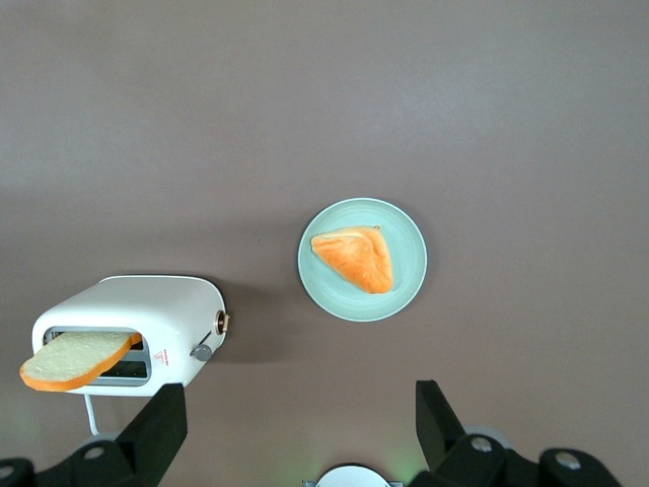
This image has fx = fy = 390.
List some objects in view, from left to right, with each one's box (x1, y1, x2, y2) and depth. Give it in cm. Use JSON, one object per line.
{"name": "bread slice", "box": [19, 332, 141, 392], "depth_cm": 48.1}
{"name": "white toaster", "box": [32, 275, 229, 397], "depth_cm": 52.6}
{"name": "light green plate", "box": [298, 198, 427, 322], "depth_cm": 63.5}
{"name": "bread slice", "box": [311, 226, 393, 293], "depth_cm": 58.3}

